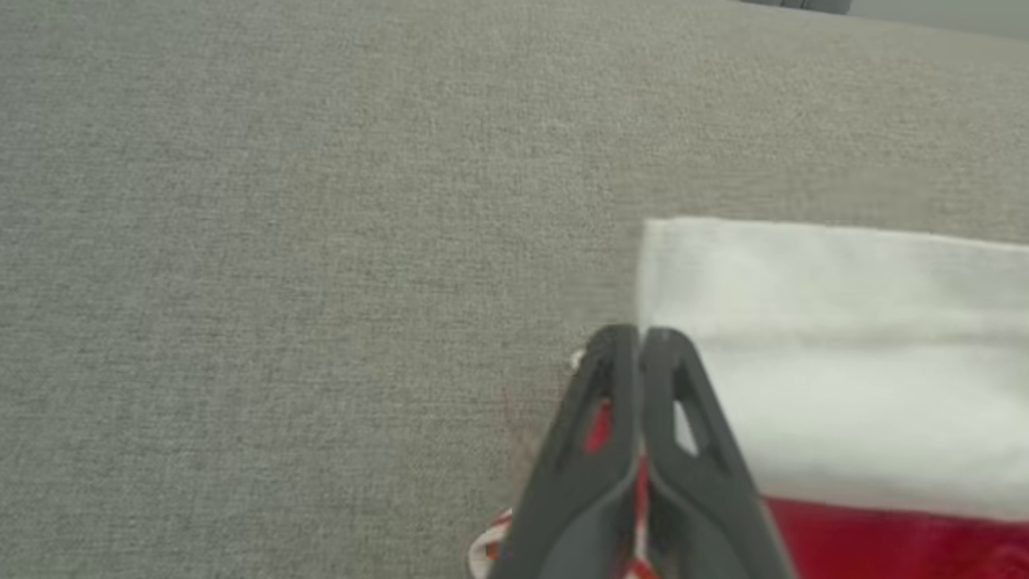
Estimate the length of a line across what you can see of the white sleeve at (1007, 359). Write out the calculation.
Real size ≈ 4.8 cm
Opposite edges: (992, 519), (1019, 244)
Size in the image = √((1019 - 992)² + (519 - 244)²) = 276 px
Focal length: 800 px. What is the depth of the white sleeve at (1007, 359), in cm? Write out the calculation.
Distance from the camera = focal length · real size / size in the image = 800 · 4.8 / 276 = 13.9 cm
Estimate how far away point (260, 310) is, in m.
0.214
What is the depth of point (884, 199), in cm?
28.9
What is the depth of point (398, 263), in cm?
23.2
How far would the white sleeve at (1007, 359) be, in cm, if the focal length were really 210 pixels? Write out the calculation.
Distance from the camera = focal length · real size / size in the image = 210 · 4.8 / 276 = 3.7 cm
